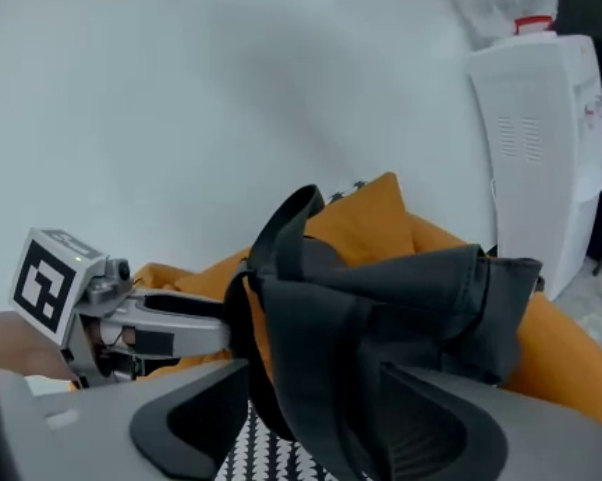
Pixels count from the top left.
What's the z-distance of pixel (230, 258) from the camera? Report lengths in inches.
17.9 in.
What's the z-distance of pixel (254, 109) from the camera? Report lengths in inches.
18.3 in.
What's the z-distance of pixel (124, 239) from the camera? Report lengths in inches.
21.1 in.
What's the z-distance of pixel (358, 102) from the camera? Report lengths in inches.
18.9 in.
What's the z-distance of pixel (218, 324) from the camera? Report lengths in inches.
6.6 in.
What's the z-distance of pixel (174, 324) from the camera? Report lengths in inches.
5.8 in.
